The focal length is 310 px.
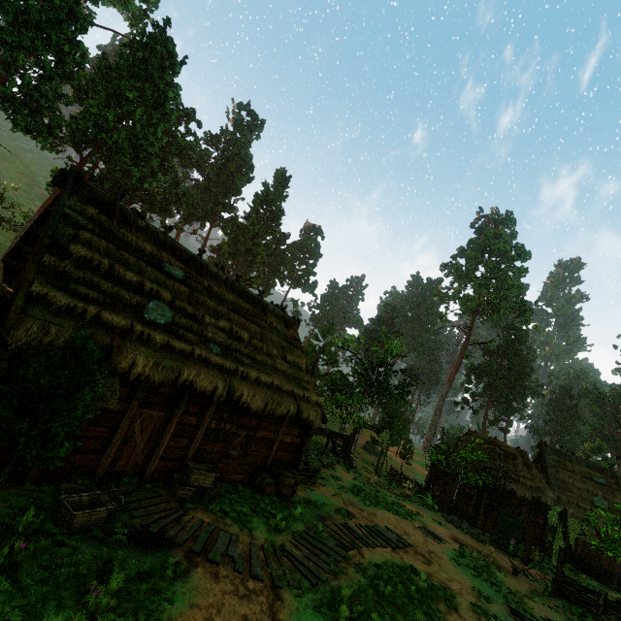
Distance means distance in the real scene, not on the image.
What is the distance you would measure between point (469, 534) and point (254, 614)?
59.8 ft

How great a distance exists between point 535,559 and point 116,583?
23474 millimetres

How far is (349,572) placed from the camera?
360 inches

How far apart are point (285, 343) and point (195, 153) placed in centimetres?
4641

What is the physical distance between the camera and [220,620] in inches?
229

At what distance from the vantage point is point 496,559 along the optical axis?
16.3 metres

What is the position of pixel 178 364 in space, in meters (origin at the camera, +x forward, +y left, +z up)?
(9.23, 3.94, -1.60)

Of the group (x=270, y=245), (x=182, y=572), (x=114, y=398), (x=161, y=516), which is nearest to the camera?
(x=182, y=572)

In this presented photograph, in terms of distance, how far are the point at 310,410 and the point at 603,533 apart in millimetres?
14453

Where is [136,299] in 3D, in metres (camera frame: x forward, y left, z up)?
(9.30, 5.22, 0.33)

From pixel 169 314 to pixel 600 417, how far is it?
80642 millimetres

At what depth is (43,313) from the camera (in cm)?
698

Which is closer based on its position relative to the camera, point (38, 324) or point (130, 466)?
point (38, 324)

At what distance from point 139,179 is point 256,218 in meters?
23.9

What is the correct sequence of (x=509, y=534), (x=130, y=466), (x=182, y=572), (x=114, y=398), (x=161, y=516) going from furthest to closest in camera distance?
(x=509, y=534)
(x=130, y=466)
(x=114, y=398)
(x=161, y=516)
(x=182, y=572)

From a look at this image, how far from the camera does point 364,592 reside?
8.43 metres

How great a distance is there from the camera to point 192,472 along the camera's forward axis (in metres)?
9.55

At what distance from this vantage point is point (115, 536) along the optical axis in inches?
262

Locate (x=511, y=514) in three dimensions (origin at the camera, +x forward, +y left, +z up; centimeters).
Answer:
(1970, -1278, -1296)

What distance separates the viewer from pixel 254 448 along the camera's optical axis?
12625 millimetres

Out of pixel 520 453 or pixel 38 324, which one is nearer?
pixel 38 324

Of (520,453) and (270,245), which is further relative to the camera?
(270,245)

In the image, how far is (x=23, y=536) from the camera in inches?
223
